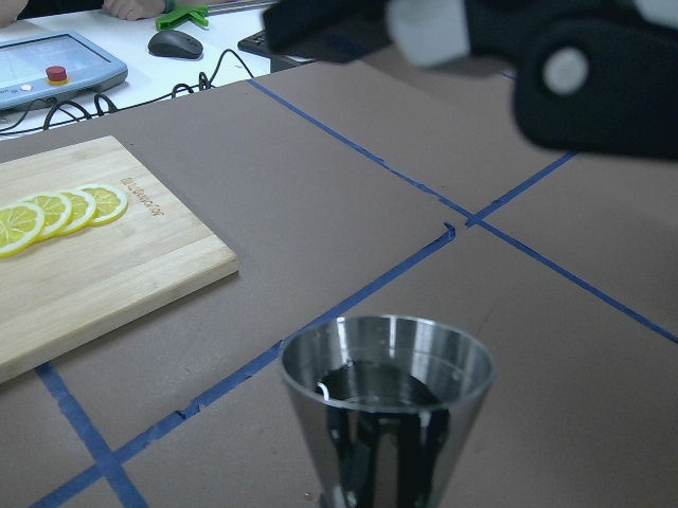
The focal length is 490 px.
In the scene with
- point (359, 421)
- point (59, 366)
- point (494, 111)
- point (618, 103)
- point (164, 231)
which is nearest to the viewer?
point (618, 103)

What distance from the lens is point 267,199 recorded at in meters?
0.503

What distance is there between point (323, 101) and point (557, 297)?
41.6cm

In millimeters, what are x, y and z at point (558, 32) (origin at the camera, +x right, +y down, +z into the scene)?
(30, -30, 67)

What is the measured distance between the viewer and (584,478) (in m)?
0.316

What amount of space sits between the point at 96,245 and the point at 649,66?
0.413 m

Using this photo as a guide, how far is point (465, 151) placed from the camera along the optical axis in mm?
625

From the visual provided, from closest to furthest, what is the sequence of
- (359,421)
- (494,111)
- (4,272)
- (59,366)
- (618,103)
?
1. (618,103)
2. (359,421)
3. (59,366)
4. (4,272)
5. (494,111)

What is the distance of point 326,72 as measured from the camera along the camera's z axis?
0.762 m

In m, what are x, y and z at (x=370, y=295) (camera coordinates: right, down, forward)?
(0.026, 0.033, 0.416)

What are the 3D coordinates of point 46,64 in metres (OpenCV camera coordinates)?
(-0.503, -0.331, 0.840)

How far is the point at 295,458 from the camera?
305 mm

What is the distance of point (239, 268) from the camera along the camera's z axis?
424 mm

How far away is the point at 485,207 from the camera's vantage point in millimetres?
536

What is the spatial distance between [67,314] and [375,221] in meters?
0.282

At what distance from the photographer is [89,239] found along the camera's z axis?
40.5cm

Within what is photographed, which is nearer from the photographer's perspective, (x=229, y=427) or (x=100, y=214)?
(x=229, y=427)

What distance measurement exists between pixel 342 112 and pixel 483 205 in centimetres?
24.3

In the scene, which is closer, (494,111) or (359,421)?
(359,421)

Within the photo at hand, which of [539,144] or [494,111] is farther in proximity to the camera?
[494,111]

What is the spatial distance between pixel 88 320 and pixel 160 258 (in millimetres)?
75

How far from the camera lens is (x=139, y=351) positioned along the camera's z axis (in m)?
0.350

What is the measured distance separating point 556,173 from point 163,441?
535 mm
